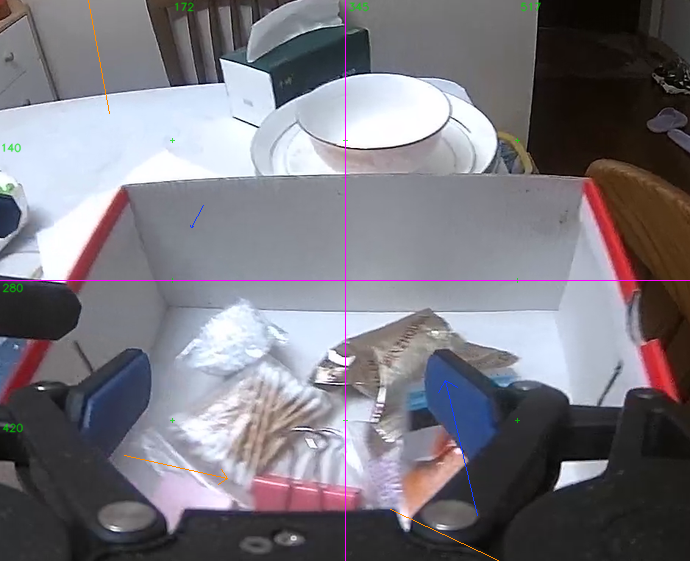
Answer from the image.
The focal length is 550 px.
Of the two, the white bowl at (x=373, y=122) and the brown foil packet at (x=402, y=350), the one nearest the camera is the brown foil packet.
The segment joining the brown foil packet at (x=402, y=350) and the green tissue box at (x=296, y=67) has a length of 35.0 centimeters.
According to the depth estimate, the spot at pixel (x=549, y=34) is 251.8 centimeters from the camera.
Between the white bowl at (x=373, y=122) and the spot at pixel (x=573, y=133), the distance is 173.9 centimeters.
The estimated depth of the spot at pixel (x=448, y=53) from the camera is 124.7 centimeters.
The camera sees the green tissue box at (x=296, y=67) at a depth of 51.5 centimeters.
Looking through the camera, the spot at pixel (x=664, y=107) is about 200.9 centimeters away.
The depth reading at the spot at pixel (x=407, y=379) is 27.1 centimeters.
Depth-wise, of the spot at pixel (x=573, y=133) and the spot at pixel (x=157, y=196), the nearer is the spot at pixel (x=157, y=196).
